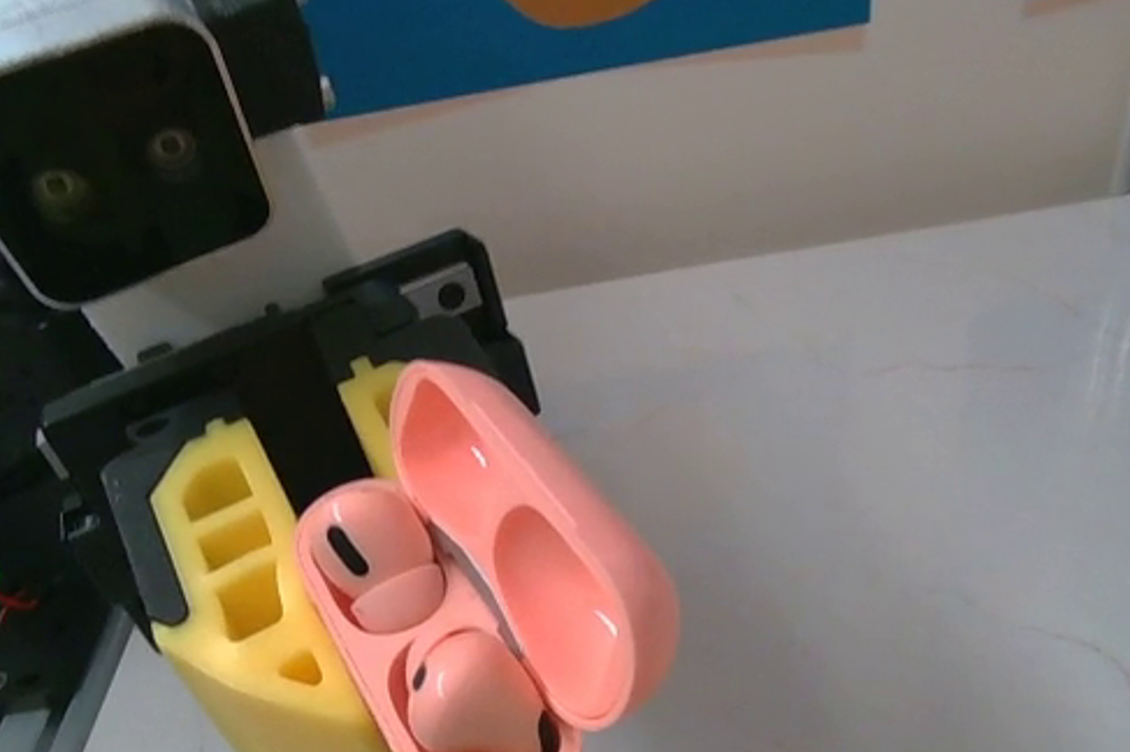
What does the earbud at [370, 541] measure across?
Just about 0.6 inches.

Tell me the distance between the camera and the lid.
It's roughly 4.2 inches from the lens.

